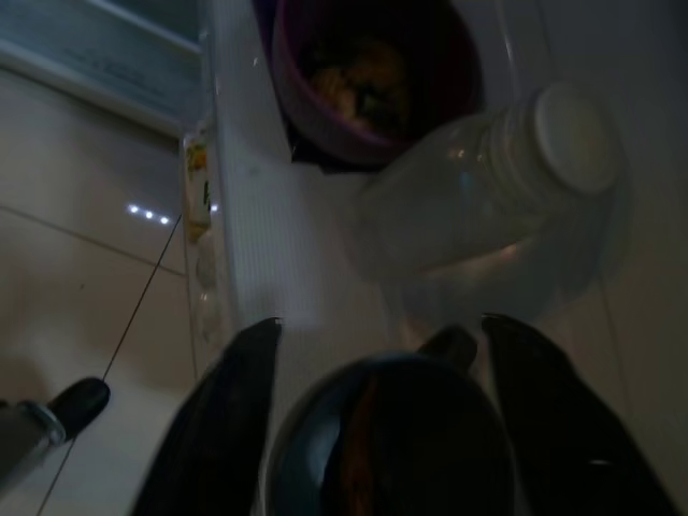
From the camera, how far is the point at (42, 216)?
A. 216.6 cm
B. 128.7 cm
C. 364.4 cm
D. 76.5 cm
D.
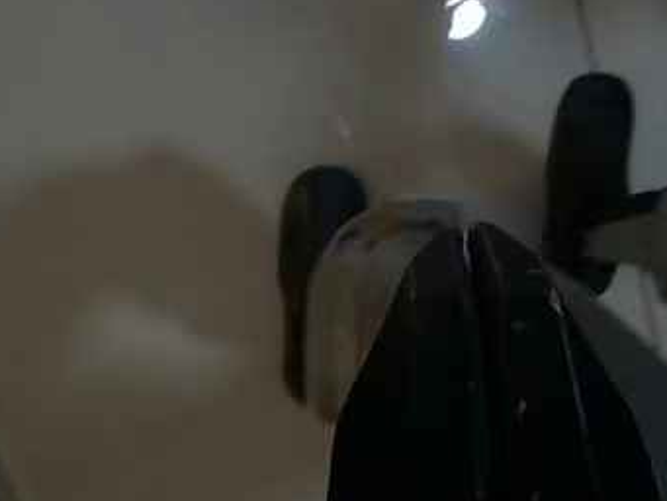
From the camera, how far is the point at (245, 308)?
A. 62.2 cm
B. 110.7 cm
A.
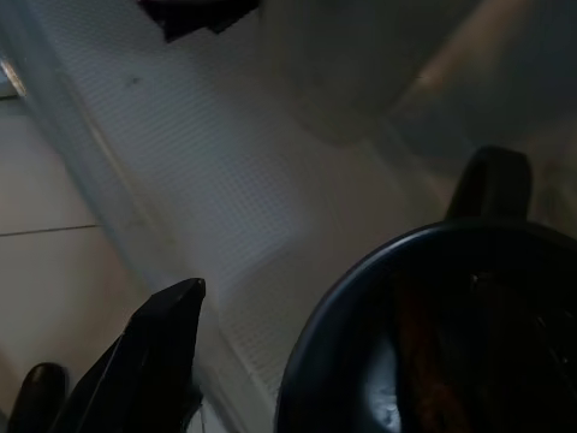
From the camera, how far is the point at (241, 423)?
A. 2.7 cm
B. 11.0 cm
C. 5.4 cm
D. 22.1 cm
D.
